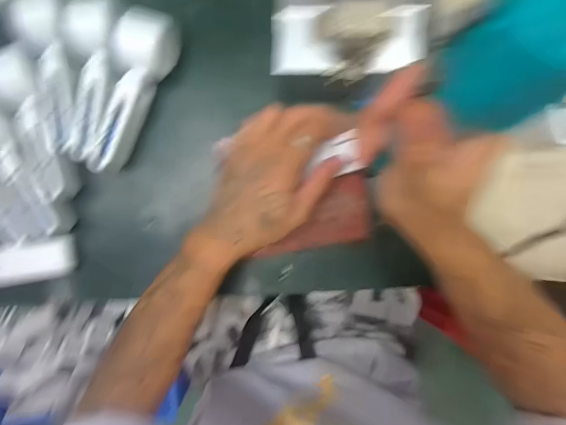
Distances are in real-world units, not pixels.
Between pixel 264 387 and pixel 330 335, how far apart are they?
5.49 inches

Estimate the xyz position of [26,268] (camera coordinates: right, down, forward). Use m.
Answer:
(-0.304, 0.066, 0.353)

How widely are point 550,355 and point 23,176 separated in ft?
1.689

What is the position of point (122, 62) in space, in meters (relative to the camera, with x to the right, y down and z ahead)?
(-0.169, -0.156, 0.321)

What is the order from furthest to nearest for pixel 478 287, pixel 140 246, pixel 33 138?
pixel 140 246
pixel 33 138
pixel 478 287

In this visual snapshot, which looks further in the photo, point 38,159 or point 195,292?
point 38,159

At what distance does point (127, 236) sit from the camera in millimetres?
411

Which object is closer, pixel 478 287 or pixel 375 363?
pixel 478 287

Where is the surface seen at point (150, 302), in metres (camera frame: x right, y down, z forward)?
(-0.130, 0.088, 0.301)

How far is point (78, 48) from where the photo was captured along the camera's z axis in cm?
31.1

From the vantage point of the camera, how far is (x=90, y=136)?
0.328 meters

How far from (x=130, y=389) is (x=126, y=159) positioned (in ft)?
0.792

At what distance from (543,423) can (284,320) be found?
314 millimetres

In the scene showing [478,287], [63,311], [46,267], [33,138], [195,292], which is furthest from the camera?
[63,311]

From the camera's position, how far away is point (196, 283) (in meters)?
0.290

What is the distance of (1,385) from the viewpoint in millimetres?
741

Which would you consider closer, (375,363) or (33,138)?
(33,138)

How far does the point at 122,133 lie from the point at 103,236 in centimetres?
13.6

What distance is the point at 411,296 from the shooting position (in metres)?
0.538

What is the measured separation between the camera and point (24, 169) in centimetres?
32.4

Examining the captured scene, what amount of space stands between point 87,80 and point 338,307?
1.548ft

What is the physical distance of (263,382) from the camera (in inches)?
16.61

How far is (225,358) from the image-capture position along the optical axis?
502mm
